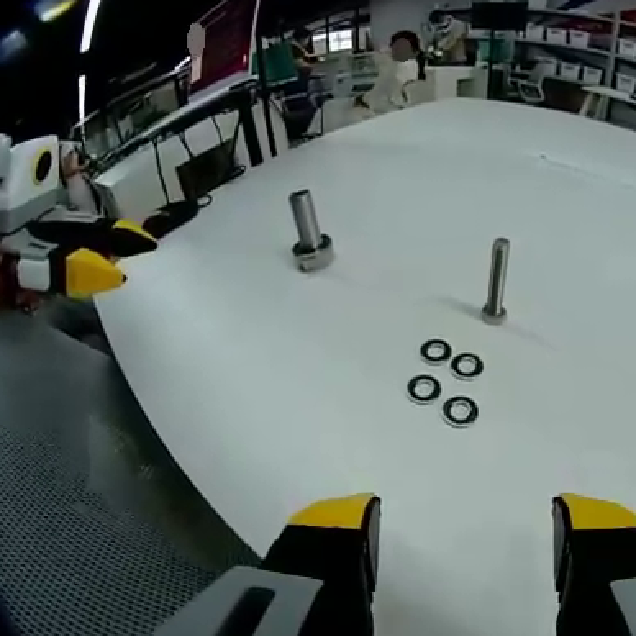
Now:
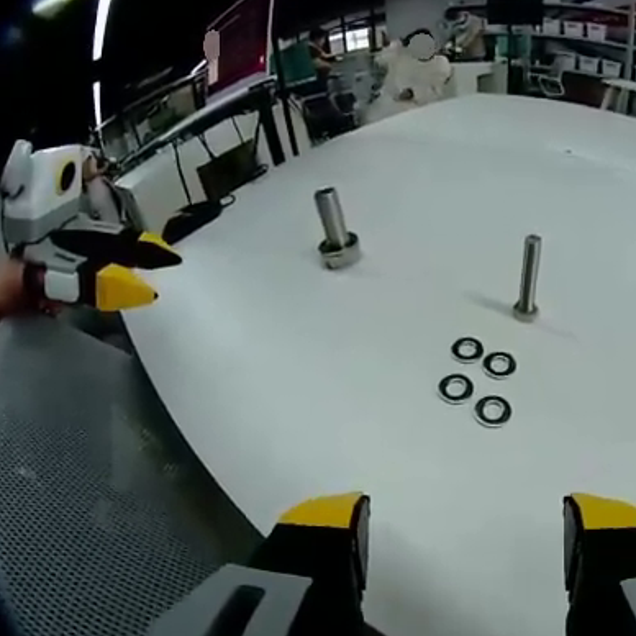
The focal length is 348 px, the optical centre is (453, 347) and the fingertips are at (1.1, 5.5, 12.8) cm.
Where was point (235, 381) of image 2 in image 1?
[209, 380]
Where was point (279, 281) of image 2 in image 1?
[253, 282]
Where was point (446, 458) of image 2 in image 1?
[416, 458]
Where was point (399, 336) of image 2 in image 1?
[369, 339]
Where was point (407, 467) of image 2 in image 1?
[378, 468]
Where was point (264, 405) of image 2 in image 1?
[239, 406]
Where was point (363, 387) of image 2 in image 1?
[334, 389]
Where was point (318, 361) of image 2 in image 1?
[291, 362]
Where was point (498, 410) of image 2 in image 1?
[465, 410]
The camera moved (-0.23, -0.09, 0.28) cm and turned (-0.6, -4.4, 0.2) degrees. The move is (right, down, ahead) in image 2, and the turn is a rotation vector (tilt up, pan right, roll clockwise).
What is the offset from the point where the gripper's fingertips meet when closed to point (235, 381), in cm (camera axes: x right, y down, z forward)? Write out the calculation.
In image 1: (209, 380)
Lens distortion: too large to triangulate
Depth ≈ 20.9 cm
Right of the camera ≈ -15.4 cm
Down from the camera ≈ 2.4 cm
Offset = (right, down, depth) − fingertips = (-15.4, 2.4, 20.9) − (1.1, 5.5, 12.8) = (-16.5, -3.1, 8.1) cm
Between the fingers? no
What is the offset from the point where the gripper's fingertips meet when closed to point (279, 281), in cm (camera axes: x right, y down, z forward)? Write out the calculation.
In image 1: (253, 282)
Lens distortion: too large to triangulate
Depth ≈ 28.2 cm
Right of the camera ≈ -15.8 cm
Down from the camera ≈ -6.0 cm
Offset = (right, down, depth) − fingertips = (-15.8, -6.0, 28.2) − (1.1, 5.5, 12.8) = (-16.9, -11.5, 15.4) cm
Between the fingers? no
